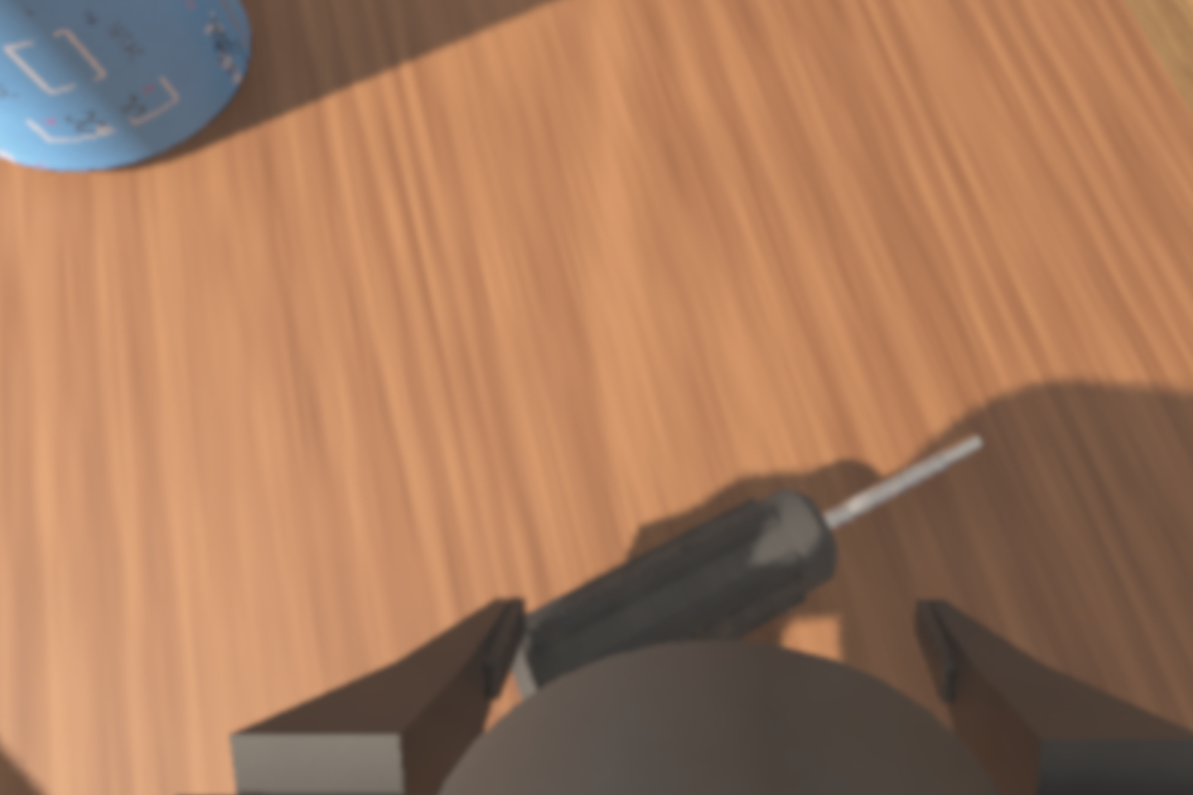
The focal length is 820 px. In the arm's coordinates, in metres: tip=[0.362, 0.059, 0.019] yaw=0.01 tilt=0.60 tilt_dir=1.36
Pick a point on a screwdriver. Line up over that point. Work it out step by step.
Screwdriver: pixel (706, 579)
Spot straight below the gripper: (713, 614)
Error right in the picture ≈ -0.002 m
Error up in the picture ≈ 0.006 m
Picture right, in the arm's axes = (cos(yaw), sin(yaw)) = (cos(0.01), sin(0.01)) = (1.000, 0.010)
Picture up, in the arm's axes = (-sin(yaw), cos(yaw)) = (-0.010, 1.000)
Move = error right · picture right + error up · picture up = -0.002 · (1.000, 0.010) + 0.006 · (-0.010, 1.000) = (-0.002, 0.006) m
New position = tip + move = (0.362, 0.059) + (-0.002, 0.006) = (0.360, 0.065) m
Distance to move = √((-0.002)² + 0.006²) = 0.006 m
Lined up already (within 0.02 m)? 0.006 < 0.02, so yes
